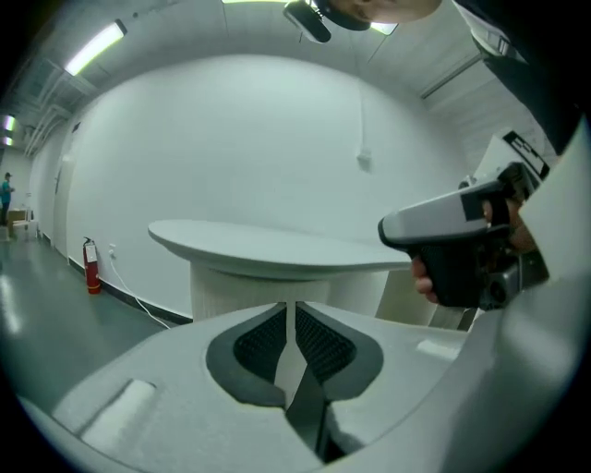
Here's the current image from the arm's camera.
How far apart, point to point, are the surface at [222, 138] and the surface at [325, 157]? I need it in meters.
~0.64 m
How far apart, point to point, are the surface at [201, 118] and the surface at [239, 146]? I need it in meters.
~0.37 m
How far apart, point to point, are the surface at [322, 221] and the surface at [273, 127]? I need it in meters.
~0.65 m
camera to the surface at [322, 221] distance pls
I need it in meters.
~0.80 m
Checking: how far is the surface at [325, 157] from my camera right now? I need it in meters.
~0.77 m
How far does the camera sit from the surface at [222, 138]? I need it in meters.
~0.67 m
Camera-to-surface at [201, 118] range? I need it in meters.
~0.63 m
I'd like the distance from the camera to the surface at [239, 146]. I need it in meters.
~0.70 m
